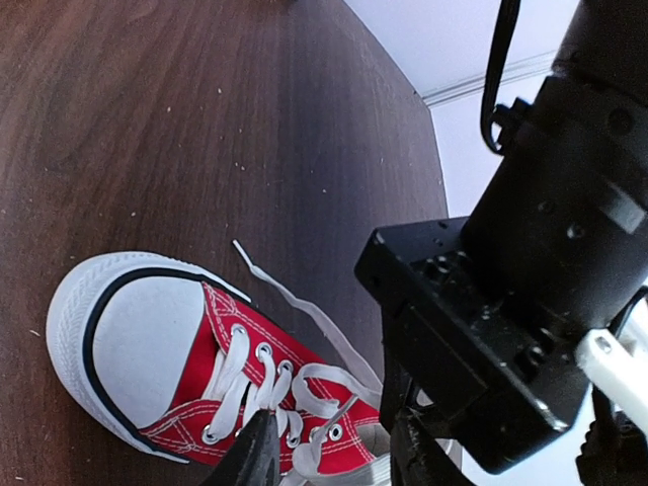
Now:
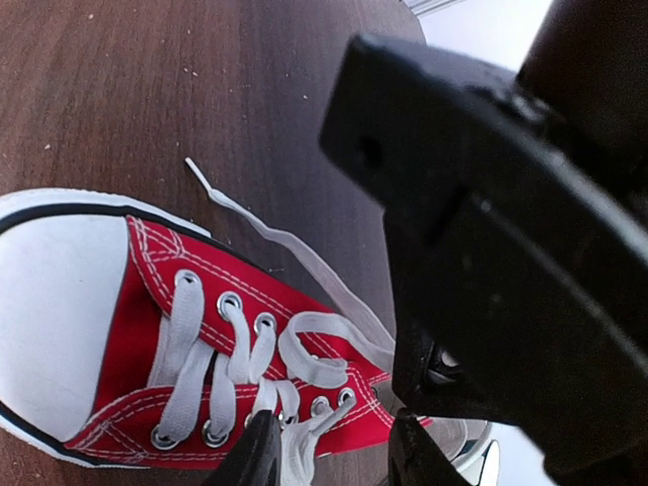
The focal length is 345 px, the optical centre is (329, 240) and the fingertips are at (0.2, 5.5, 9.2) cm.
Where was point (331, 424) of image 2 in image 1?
[323, 450]
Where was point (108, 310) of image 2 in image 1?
[189, 343]
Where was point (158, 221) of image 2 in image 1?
[220, 288]
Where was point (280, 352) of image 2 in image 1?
[292, 390]
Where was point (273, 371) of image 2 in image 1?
[286, 403]
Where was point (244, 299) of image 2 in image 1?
[273, 349]
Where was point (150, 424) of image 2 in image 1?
[203, 424]
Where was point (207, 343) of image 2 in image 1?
[246, 375]
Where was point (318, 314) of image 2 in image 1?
[322, 365]
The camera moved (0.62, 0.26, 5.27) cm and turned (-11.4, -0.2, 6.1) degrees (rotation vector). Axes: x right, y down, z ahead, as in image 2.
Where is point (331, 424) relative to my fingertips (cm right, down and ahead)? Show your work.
Same point in image 1: (323, 450)
Lens distortion: too large to triangulate
Depth ≈ 12.5 cm
Right of the camera ≈ 0.1 cm
Down from the camera ≈ 7.4 cm
From the fingertips = (right, down, depth) - fingertips = (0.1, 7.4, 12.5) - (0.2, 5.5, 9.2) = (-0.1, 1.9, 3.3) cm
Between the fingers? no
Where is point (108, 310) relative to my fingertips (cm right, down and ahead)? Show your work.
Same point in image 1: (189, 343)
Lens distortion: too large to triangulate
Depth ≈ 7.5 cm
Right of the camera ≈ -5.7 cm
Down from the camera ≈ 1.8 cm
From the fingertips = (right, down, depth) - fingertips = (-5.7, 1.8, 7.5) - (0.2, 5.5, 9.2) = (-5.9, -3.7, -1.7) cm
Between the fingers? no
